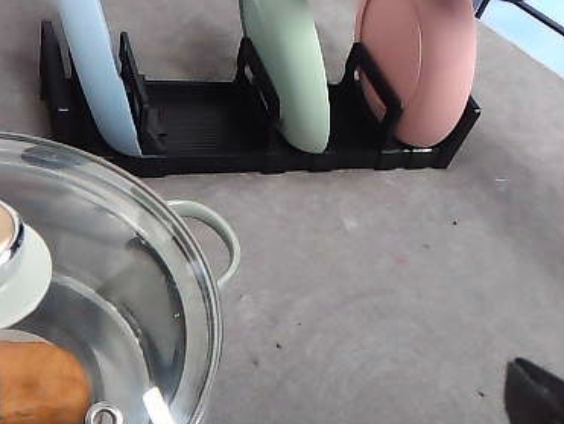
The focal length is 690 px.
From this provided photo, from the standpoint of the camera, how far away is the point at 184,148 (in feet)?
2.117

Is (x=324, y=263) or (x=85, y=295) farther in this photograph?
(x=324, y=263)

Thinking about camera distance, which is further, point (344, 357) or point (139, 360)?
point (344, 357)

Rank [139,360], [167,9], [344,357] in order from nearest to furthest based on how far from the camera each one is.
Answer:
[139,360] → [344,357] → [167,9]

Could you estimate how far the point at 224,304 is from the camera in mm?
541

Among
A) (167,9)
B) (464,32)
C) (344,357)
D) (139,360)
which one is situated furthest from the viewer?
(167,9)

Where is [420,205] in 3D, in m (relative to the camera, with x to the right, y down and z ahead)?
(0.137, -0.006, 0.687)

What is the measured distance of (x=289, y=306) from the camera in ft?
1.826

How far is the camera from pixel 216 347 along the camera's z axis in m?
0.350

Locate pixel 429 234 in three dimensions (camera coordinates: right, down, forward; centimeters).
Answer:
(14.0, 2.2, 66.1)

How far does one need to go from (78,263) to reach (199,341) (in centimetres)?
13.5

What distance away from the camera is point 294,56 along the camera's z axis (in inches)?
21.59

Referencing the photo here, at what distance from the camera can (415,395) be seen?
0.530 metres

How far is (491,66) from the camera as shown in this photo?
0.924 meters

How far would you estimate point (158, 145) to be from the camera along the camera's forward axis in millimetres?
622

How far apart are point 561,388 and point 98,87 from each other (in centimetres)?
43.9

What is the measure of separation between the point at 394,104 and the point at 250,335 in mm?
274

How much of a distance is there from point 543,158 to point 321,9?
335 millimetres

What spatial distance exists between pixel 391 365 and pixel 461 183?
0.855ft

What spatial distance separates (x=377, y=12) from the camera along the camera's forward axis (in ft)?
2.219

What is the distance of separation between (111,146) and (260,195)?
0.483 feet

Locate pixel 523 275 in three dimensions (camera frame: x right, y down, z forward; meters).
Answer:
(0.226, 0.060, 0.657)

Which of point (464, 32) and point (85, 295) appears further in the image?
point (464, 32)
